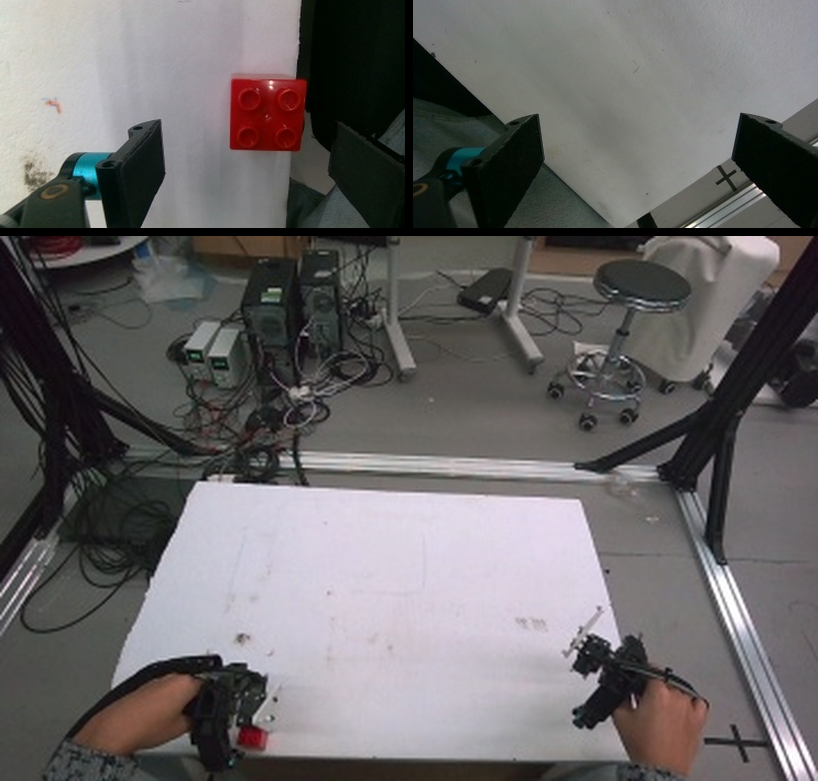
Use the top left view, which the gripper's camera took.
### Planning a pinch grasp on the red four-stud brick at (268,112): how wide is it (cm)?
3.1 cm

